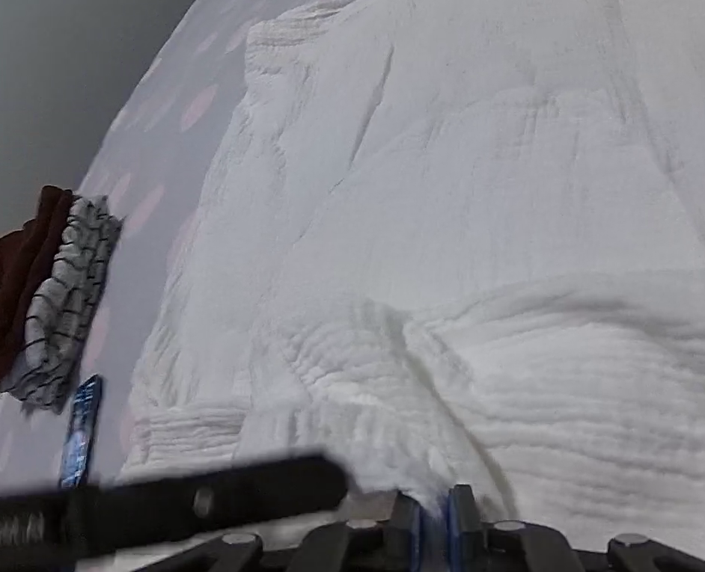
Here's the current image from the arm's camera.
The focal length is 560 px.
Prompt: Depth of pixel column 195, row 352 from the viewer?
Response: ~38 centimetres

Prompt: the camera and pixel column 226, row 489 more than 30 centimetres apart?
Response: No

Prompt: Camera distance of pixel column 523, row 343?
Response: ~18 centimetres

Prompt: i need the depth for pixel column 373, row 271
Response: ~29 centimetres

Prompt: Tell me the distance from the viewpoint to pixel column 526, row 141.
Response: ~26 centimetres

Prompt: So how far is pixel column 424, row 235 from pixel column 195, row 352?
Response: ~19 centimetres

